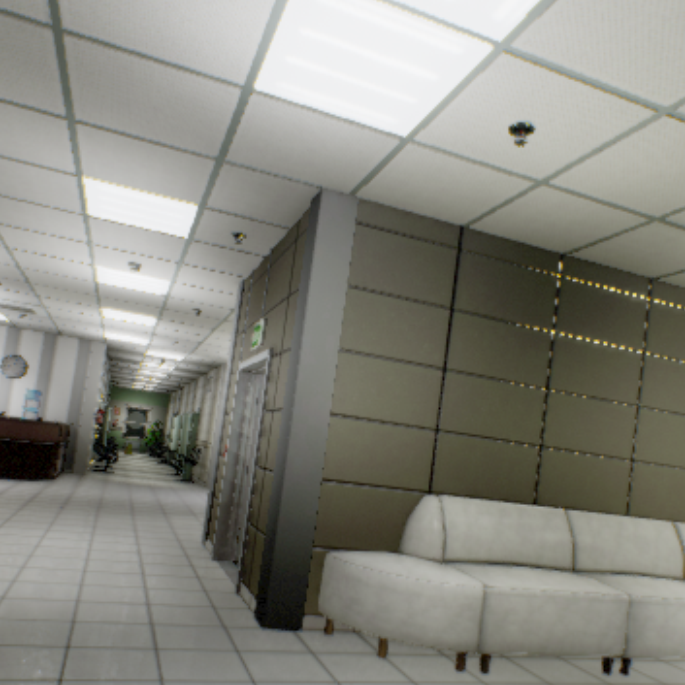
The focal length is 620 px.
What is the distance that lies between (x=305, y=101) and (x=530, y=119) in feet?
4.16

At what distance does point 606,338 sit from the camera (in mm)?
5640

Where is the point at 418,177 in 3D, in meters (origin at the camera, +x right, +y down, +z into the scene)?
(0.52, -1.11, 4.49)

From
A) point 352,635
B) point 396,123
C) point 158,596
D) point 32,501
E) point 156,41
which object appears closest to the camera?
point 156,41

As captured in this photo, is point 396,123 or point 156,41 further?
point 396,123

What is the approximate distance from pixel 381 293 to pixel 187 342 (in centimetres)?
937

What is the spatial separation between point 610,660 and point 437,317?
2.86 m

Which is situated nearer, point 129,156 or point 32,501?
point 129,156

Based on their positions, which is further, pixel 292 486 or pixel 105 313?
pixel 105 313

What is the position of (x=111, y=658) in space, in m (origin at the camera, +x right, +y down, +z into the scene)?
(-1.31, 1.80, 3.31)

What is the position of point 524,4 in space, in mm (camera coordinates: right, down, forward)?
(765, -1394, 2811)

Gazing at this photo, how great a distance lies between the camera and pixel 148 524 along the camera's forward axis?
27.4 ft

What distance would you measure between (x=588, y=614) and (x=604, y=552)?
98 cm

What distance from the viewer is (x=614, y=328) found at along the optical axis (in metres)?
5.68

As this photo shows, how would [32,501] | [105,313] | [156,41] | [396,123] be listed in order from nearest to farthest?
[156,41]
[396,123]
[32,501]
[105,313]

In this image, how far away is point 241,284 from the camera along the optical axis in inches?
308

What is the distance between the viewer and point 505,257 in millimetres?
5374

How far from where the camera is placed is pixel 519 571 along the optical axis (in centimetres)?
441

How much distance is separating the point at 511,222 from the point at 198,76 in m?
2.59

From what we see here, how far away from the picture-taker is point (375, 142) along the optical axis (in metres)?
4.09

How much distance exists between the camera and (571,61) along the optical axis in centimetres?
312

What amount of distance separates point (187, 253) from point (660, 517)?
5487mm

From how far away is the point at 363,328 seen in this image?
4848 mm
